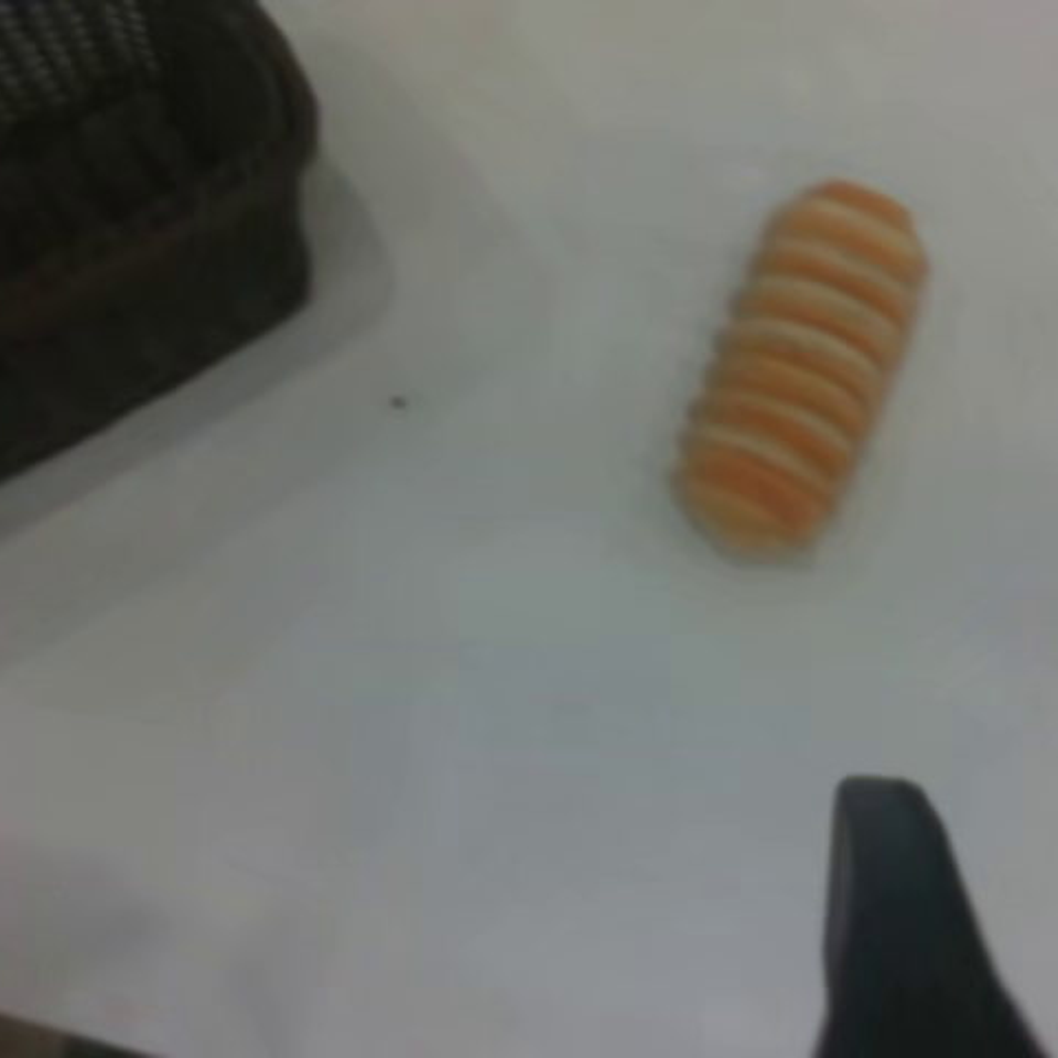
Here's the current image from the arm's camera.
To grasp the bread at <803, 364>, what opening width is needed? Measure in centimeters. Format: JSON
Answer:
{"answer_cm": 6.3}
Depth reading at the bread at <803, 364>? Measure in centimeters. Format: JSON
Answer:
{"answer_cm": 46.4}
